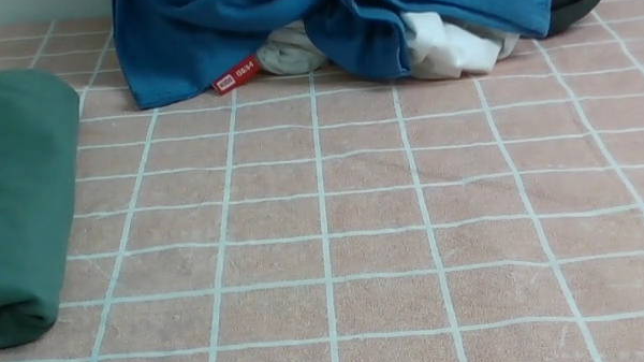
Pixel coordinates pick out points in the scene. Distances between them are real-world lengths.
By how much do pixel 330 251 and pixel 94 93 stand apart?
251 mm

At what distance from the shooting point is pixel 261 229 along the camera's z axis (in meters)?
0.463

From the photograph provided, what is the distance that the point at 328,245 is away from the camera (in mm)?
446

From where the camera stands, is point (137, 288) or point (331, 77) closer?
point (137, 288)

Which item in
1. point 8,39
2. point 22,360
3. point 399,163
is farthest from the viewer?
point 8,39

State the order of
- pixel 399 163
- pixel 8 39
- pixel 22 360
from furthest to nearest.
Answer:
pixel 8 39, pixel 399 163, pixel 22 360

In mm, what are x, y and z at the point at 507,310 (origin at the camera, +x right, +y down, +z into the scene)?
(75, 52, 393)

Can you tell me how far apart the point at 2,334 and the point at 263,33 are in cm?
27.9

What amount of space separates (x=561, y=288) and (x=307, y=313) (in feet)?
0.345

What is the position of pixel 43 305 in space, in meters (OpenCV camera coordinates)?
(-0.114, 0.051, 0.390)

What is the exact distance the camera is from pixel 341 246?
44.5 centimetres

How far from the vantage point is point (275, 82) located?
619mm

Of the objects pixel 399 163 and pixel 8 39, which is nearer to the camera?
pixel 399 163

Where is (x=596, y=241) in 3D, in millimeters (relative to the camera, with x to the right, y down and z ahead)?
(120, 27, 434)

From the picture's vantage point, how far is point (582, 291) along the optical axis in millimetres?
402

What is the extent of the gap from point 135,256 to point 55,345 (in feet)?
0.228

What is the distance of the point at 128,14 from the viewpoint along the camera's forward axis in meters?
0.589

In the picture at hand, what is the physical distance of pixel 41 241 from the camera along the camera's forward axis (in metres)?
0.420

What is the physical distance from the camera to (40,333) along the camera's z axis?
1.297 ft

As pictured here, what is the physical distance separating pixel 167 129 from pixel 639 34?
0.986ft

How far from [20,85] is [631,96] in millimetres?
335

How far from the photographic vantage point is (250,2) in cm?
58.1

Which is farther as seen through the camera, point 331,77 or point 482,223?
point 331,77
